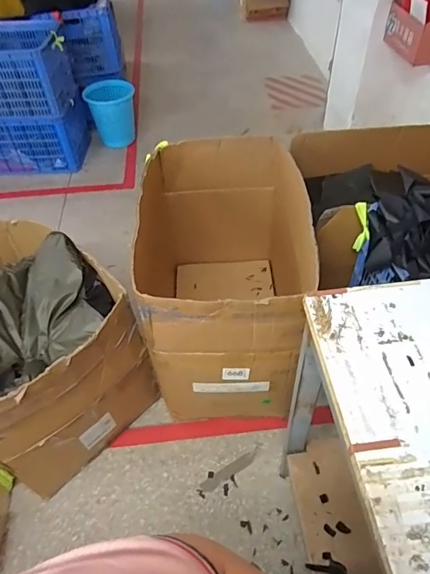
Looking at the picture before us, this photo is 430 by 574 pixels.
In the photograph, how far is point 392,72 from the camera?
179.1cm

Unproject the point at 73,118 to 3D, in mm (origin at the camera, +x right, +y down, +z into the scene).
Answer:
(-709, -838, 2150)

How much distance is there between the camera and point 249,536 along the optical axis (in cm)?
110.1

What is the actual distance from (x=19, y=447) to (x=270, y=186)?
42.76 inches

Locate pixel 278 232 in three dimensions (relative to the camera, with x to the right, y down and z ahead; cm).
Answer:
(24.1, -20.4, 159.2)

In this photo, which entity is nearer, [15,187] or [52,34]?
[52,34]

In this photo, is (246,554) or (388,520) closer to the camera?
(388,520)

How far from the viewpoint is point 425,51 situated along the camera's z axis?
5.033 feet

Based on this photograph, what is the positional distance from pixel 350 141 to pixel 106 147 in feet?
4.629

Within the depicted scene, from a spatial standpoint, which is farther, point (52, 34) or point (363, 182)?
point (52, 34)

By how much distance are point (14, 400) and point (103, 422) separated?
0.338 meters

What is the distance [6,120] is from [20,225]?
3.574 feet

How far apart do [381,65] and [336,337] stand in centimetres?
160.8

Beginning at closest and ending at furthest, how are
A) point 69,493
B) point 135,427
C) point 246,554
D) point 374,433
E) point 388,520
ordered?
point 388,520 → point 374,433 → point 246,554 → point 69,493 → point 135,427

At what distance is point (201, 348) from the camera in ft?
3.401

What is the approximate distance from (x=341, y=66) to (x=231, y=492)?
76.20 inches

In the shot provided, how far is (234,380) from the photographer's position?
111.4 centimetres

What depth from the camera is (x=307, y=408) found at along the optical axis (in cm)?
89.8

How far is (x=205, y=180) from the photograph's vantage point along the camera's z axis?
1460mm

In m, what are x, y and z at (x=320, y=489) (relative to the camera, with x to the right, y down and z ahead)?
(0.259, 0.498, 1.007)

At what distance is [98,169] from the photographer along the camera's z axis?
2.263m

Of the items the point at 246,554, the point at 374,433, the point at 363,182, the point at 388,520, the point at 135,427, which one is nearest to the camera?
the point at 388,520

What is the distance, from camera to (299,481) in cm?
101.6
